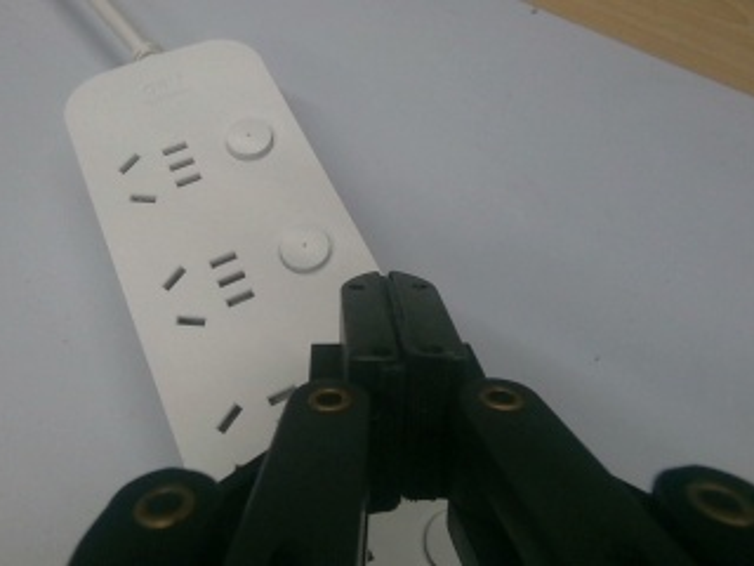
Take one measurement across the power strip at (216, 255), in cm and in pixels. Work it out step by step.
Physical size ≈ 6.4 cm
Opposite edges: (124, 288), (344, 211)
Size in pixels = √((344 - 124)² + (288 - 211)²) = 233 px
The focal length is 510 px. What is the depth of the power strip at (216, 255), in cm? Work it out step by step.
Depth = focal length · physical size / size in pixels = 510 · 6.4 / 233 = 14.0 cm
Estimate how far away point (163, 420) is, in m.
0.154
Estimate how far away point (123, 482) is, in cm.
14.7
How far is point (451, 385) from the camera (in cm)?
7.6
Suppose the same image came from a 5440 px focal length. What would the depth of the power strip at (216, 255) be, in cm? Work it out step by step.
Depth = focal length · physical size / size in pixels = 5440 · 6.4 / 233 = 149.4 cm
